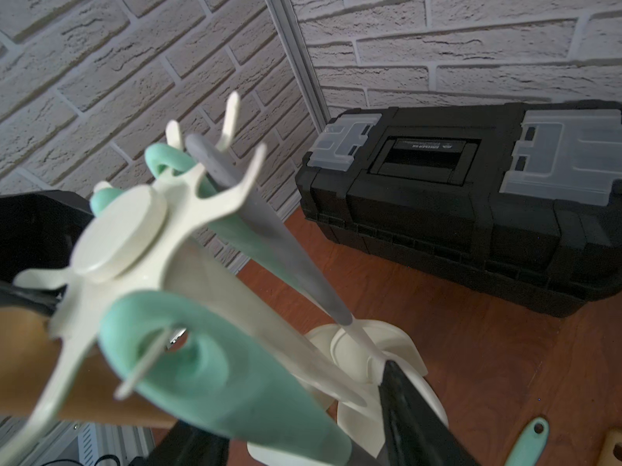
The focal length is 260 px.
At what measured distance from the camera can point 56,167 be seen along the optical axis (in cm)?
41.3

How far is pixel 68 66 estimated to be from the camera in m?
0.382

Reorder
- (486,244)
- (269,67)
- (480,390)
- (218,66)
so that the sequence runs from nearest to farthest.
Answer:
(486,244), (480,390), (218,66), (269,67)

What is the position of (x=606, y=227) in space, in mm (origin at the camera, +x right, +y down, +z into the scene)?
(259, -5, 231)

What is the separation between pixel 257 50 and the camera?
557 mm

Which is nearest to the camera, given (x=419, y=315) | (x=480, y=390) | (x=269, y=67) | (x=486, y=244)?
(x=486, y=244)

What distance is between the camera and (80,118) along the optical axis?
0.410 m

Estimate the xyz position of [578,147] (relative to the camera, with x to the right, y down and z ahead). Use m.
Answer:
(0.278, -0.083, 0.272)

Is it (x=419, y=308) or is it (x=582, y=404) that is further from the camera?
(x=419, y=308)

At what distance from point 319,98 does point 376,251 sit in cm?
36.3

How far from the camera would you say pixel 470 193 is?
293mm

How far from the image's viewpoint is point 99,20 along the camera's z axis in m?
0.384

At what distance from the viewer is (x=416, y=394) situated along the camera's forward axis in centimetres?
7.6

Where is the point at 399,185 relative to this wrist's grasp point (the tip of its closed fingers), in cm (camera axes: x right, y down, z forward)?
(11.5, -10.7, 24.4)

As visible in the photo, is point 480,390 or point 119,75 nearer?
point 480,390

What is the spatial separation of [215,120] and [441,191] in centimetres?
46.2

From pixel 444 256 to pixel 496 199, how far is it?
100mm

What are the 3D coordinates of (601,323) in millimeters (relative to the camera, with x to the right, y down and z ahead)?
(360, 105, 328)

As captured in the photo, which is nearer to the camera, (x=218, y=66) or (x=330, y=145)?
(x=330, y=145)

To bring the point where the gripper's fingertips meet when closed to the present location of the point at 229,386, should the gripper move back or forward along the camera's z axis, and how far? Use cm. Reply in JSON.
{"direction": "back", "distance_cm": 3.5}

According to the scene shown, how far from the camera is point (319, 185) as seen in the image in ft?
1.340

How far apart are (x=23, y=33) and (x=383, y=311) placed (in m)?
0.634

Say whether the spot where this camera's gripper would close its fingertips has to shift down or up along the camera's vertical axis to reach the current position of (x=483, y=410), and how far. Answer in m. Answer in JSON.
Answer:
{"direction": "down", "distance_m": 0.154}

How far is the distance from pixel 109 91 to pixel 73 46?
63 millimetres

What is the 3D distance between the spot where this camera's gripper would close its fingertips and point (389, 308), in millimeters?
371

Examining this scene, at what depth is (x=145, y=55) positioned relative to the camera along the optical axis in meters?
0.433

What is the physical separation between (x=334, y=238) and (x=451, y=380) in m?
0.284
